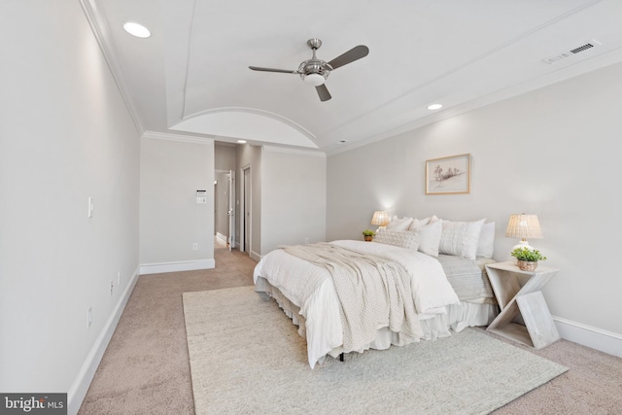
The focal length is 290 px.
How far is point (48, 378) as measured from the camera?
4.26 feet

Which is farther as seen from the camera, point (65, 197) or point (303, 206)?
point (303, 206)

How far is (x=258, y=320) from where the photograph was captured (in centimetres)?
298

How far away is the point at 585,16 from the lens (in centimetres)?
201

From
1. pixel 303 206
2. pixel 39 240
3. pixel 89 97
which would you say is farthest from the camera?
pixel 303 206

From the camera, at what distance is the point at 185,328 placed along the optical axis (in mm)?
2807

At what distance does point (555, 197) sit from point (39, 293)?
149 inches

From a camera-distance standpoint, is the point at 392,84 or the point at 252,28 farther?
the point at 392,84

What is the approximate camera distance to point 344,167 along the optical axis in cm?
573

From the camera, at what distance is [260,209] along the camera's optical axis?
574 centimetres

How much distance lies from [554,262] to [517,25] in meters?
2.11

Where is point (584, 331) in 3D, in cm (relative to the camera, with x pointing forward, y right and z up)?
(252, 238, -108)

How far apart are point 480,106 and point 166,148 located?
15.6 feet

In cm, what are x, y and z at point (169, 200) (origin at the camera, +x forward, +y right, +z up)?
(505, -247, 12)

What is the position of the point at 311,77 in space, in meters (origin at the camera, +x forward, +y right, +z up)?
(2.54, 0.00, 1.15)

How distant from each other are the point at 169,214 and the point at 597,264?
557 cm

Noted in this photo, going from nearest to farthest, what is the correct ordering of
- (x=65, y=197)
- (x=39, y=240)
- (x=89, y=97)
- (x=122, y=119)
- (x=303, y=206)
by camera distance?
(x=39, y=240), (x=65, y=197), (x=89, y=97), (x=122, y=119), (x=303, y=206)

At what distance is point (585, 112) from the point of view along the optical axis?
100 inches

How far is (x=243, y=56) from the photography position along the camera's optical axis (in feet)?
9.61

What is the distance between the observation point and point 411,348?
2.41m

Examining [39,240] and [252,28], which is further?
[252,28]

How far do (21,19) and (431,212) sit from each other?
3990mm

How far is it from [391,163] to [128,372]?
4.07 metres
